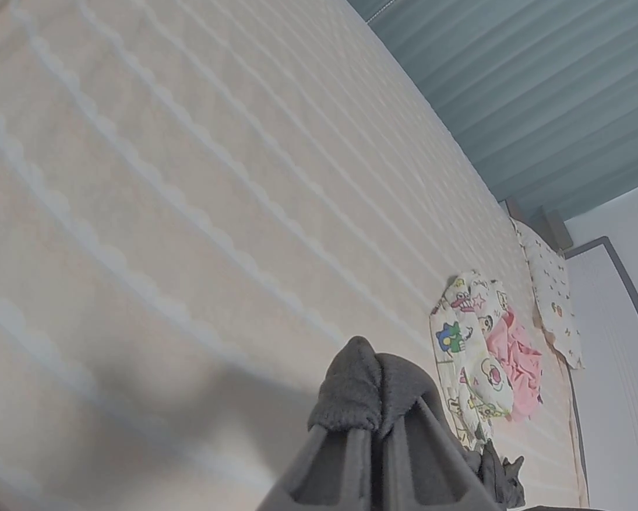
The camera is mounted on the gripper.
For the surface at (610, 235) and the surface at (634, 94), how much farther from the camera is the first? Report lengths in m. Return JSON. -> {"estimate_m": 0.32}
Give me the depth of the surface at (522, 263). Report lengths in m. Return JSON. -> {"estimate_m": 1.12}
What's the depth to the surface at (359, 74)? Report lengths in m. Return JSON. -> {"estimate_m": 0.67}
